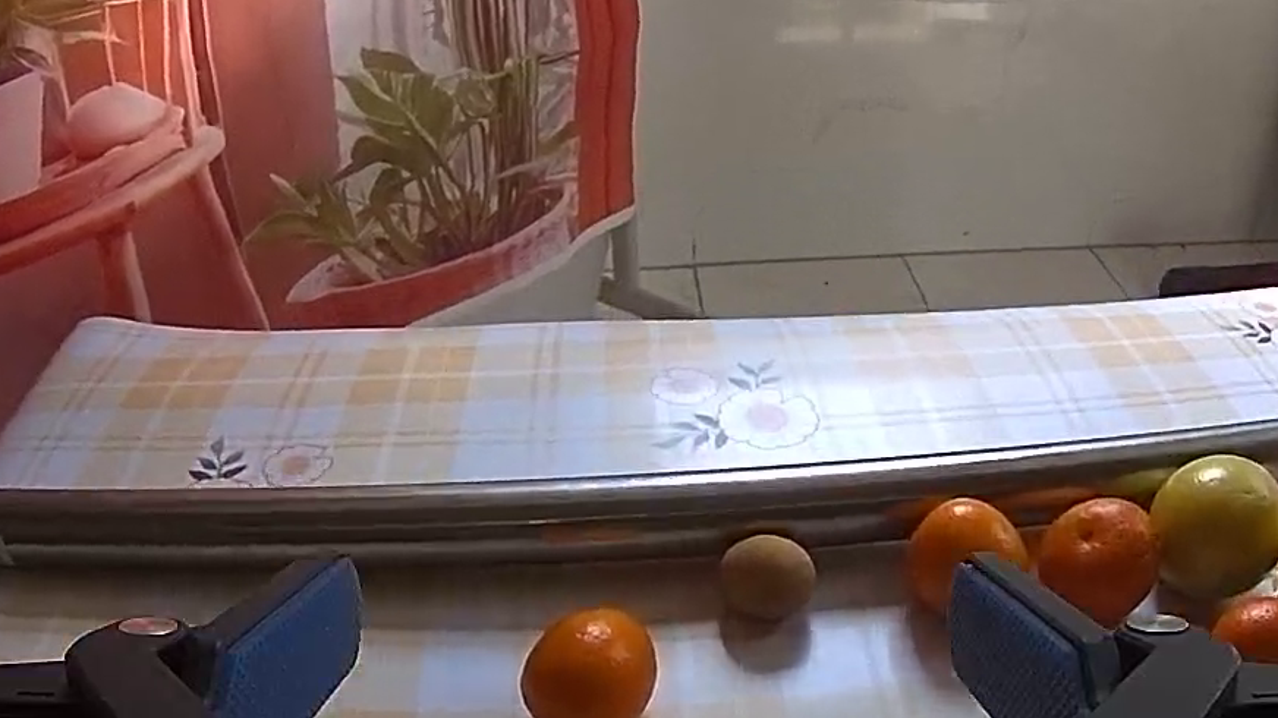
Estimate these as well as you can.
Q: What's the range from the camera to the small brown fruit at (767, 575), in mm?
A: ~326 mm
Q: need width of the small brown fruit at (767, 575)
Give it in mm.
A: ~30 mm
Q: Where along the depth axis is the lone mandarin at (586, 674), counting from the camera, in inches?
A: ~11.1 in
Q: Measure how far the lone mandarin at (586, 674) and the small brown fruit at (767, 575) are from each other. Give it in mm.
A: ~71 mm
